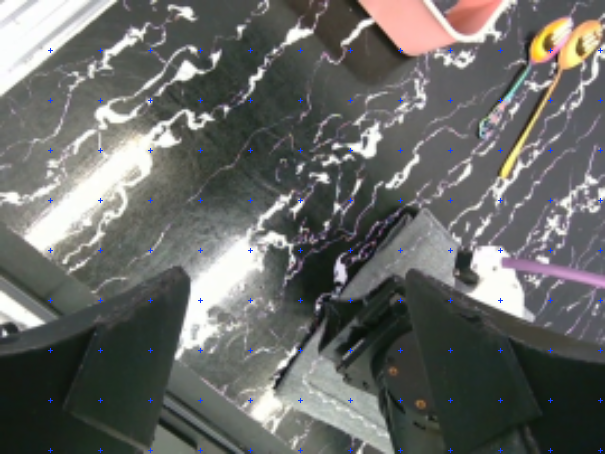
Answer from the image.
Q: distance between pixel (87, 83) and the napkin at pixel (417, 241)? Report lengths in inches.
roughly 13.9 in

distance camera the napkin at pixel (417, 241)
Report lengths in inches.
roughly 16.4 in

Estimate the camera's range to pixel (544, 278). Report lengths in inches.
roughly 19.4 in

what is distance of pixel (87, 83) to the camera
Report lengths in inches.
roughly 11.8 in

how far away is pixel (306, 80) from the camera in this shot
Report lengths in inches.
roughly 14.0 in

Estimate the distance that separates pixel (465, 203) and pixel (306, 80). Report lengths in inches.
roughly 9.2 in

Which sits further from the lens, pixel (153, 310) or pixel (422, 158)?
pixel (422, 158)

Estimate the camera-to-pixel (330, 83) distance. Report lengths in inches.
roughly 14.3 in

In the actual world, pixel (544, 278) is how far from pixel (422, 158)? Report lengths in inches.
roughly 10.1 in

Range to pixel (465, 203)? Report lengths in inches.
roughly 17.1 in

